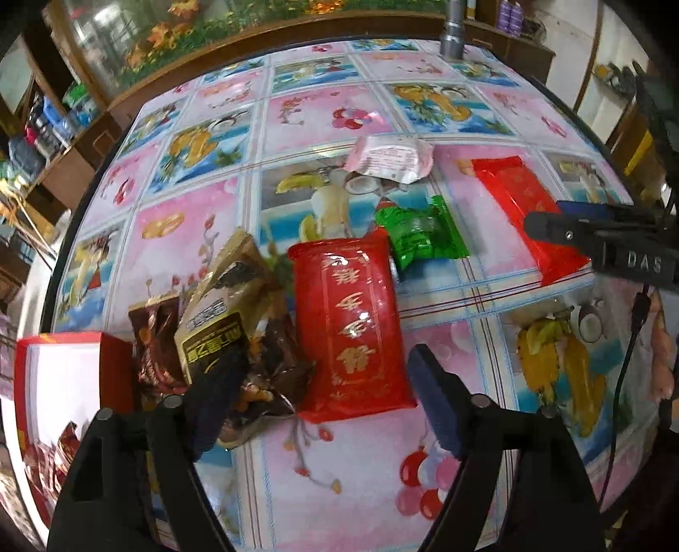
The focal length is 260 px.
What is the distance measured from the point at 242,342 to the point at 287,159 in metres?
0.165

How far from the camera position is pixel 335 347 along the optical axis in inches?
4.88

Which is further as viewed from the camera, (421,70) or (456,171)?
(421,70)

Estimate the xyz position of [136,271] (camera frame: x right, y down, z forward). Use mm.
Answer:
(-168, -7, 187)

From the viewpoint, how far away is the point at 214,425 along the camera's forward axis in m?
0.071

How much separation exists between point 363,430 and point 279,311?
0.249 ft

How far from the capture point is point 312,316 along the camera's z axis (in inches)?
5.16

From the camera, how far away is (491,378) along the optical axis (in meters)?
0.118

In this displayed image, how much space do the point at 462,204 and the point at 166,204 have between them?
0.856 feet

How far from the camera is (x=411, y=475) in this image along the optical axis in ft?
0.335

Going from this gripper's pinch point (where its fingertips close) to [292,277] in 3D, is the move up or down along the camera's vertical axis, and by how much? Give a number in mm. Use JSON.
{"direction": "up", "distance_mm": 35}

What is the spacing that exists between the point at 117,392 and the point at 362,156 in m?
0.233

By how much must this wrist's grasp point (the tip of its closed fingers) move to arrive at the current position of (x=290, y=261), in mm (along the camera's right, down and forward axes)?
(-23, -46, 36)

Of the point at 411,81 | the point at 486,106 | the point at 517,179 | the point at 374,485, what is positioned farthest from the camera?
the point at 411,81

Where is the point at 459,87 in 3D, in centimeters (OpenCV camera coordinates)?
(17.8, -25.6, 24.8)

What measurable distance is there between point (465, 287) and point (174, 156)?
33.0cm

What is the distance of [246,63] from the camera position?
357 mm

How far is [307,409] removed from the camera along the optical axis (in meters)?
0.114

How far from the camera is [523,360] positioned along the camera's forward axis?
11.7 cm

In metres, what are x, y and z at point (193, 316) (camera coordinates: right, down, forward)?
(-0.065, 0.018, 0.116)

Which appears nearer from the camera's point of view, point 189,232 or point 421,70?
point 189,232

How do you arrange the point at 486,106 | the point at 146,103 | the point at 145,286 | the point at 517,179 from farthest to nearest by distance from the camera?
the point at 146,103 > the point at 486,106 > the point at 145,286 > the point at 517,179

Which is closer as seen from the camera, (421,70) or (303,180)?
(303,180)

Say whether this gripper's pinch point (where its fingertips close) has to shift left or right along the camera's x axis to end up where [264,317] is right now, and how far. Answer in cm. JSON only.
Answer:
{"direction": "left", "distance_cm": 2.9}

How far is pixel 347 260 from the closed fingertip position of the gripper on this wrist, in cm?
4.7

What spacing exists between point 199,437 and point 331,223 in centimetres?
14.7

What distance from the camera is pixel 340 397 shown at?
0.115m
